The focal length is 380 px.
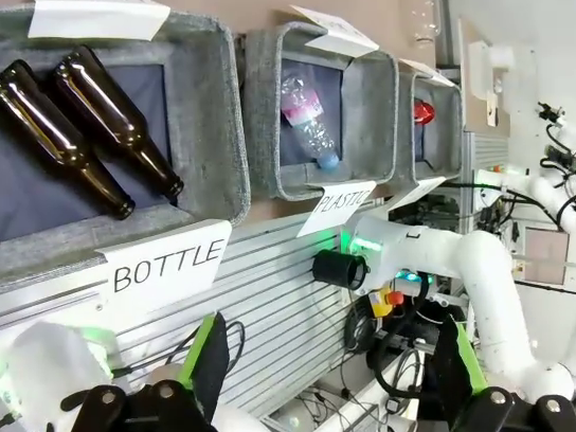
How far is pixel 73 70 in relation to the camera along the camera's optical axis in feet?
0.963

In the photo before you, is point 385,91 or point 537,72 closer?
point 385,91

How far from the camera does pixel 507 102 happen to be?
2.195m

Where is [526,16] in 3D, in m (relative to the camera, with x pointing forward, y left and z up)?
(2.564, -2.038, 1.772)

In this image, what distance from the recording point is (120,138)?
0.342m

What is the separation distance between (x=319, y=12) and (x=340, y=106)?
17.3 cm

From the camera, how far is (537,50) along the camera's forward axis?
2.570 m

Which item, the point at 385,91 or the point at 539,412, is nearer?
the point at 539,412

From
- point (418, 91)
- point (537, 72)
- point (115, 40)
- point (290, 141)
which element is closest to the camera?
point (115, 40)

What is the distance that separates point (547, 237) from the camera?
2.123 metres

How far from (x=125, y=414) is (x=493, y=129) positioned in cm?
231.7

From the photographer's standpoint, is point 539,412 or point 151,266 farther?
point 151,266

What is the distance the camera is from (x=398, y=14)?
31.20 inches

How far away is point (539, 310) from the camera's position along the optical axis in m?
2.614

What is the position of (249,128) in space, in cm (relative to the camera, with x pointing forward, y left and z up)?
(46.3, 4.8, 10.7)

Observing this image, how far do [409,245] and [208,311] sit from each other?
49.2 centimetres

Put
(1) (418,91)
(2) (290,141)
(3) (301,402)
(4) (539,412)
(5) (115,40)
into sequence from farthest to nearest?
1. (3) (301,402)
2. (1) (418,91)
3. (2) (290,141)
4. (5) (115,40)
5. (4) (539,412)

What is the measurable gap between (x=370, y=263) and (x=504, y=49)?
1.816 meters

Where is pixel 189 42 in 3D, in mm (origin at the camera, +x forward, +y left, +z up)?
(395, 112, 195)

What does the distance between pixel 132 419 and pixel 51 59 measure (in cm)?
36.3

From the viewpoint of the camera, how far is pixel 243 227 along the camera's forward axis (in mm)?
727

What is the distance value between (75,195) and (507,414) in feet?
1.294

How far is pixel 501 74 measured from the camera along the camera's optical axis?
200.5cm
